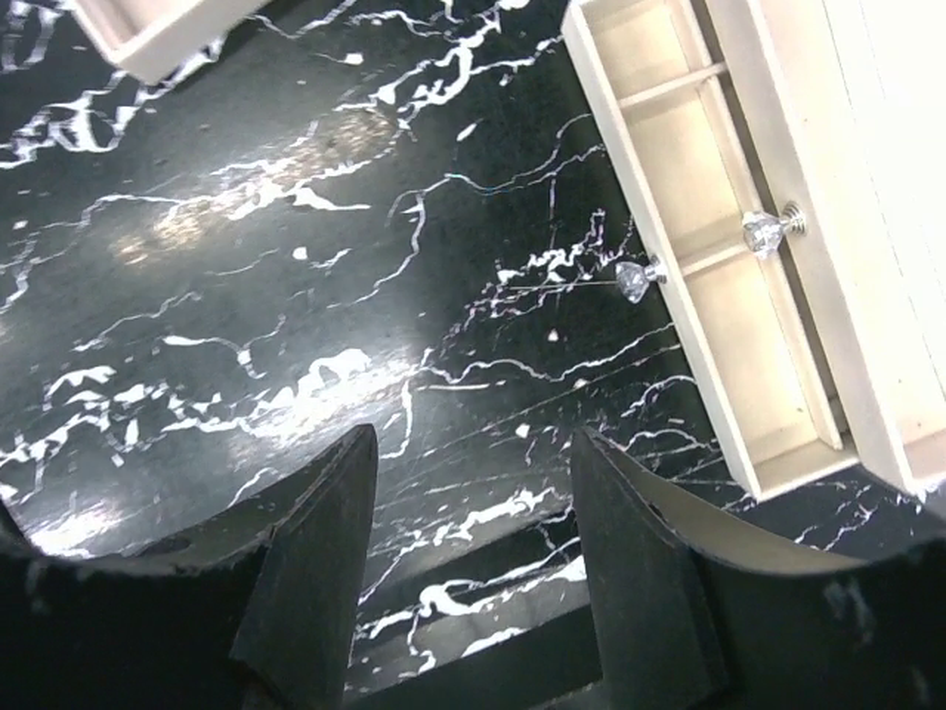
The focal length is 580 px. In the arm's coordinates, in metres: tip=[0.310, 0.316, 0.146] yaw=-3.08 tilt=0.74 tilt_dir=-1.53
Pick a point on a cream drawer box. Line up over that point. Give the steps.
Cream drawer box: at (645, 65)
Spot straight below the gripper: (472, 366)
Offset right in the image ~ 0.077 m
Offset up in the image ~ 0.133 m
Image right, in the arm's axes = (cos(yaw), sin(yaw)) = (cos(-3.08), sin(-3.08)) = (-0.998, -0.062)
Image up, in the arm's axes = (-sin(yaw), cos(yaw)) = (0.062, -0.998)
Move = offset right * image right + offset up * image up = 0.077 * (-0.998, -0.062) + 0.133 * (0.062, -0.998) = (-0.069, -0.138) m
Target = tip + move = (0.310, 0.316) + (-0.069, -0.138) = (0.241, 0.178) m
Length of the move = sqrt((-0.069)**2 + (-0.138)**2) = 0.154 m
Already lined up (within 0.02 m)? 0.154 >= 0.02, so no
